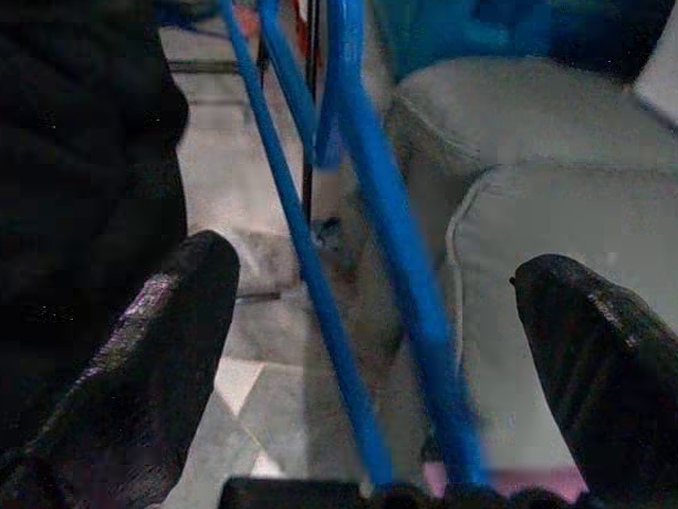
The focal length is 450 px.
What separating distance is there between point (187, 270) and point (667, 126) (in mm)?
494

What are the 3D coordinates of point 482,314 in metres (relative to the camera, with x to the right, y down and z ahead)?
(0.107, 0.045, 0.339)

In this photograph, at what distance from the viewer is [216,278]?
9.1 cm

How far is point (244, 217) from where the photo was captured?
3.198 feet

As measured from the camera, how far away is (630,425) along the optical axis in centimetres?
6.9

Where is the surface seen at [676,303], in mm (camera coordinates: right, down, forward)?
(223, 32, 300)

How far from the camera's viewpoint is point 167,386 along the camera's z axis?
0.227 feet

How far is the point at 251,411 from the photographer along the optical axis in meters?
0.763

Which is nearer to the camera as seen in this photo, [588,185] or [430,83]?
[588,185]

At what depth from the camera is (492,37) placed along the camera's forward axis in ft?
1.699

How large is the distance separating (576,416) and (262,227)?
2.995 feet

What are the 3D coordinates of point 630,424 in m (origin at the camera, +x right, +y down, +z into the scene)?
(0.044, 0.026, 0.069)

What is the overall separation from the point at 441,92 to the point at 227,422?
60.5cm

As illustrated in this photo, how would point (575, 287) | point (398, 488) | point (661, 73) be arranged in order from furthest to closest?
point (661, 73) > point (575, 287) > point (398, 488)

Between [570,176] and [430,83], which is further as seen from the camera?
[430,83]

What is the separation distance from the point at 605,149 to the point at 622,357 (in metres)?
0.367

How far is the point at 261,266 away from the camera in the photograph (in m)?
0.916

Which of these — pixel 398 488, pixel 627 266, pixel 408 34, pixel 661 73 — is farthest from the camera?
pixel 408 34

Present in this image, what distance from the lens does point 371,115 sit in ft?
0.495

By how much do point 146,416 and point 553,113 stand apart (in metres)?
0.421

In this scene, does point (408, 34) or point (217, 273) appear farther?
point (408, 34)

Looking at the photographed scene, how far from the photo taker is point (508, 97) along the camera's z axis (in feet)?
1.388

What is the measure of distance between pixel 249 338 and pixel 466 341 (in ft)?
1.855
